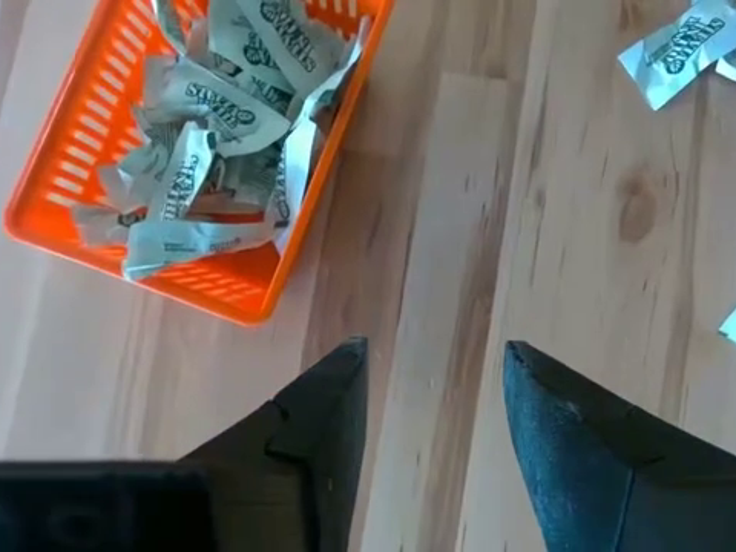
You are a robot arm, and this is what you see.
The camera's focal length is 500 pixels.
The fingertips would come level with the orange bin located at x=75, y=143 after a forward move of 11.8 cm.
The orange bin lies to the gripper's left.
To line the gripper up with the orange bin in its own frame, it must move 3.9 cm up.
